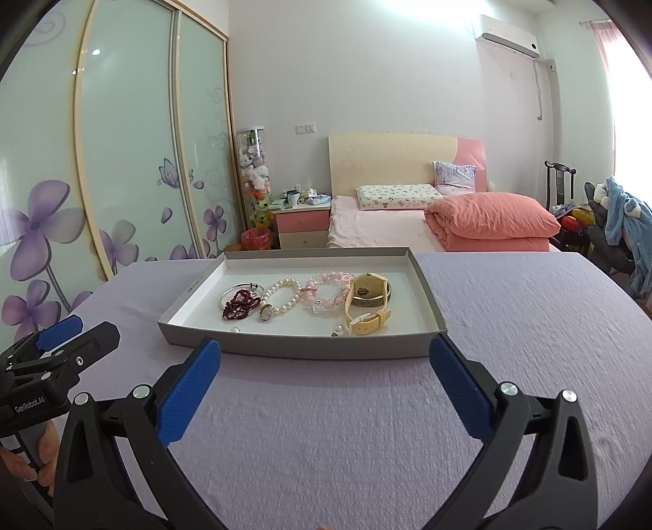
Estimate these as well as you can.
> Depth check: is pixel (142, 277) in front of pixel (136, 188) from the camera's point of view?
yep
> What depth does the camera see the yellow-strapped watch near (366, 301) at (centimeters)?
Close to 31.0 cm.
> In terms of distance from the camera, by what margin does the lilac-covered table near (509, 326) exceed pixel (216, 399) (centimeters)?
The lilac-covered table near (509, 326) is farther by 4.6 cm.
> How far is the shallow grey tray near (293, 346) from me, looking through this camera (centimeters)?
Estimated at 23.3 cm.
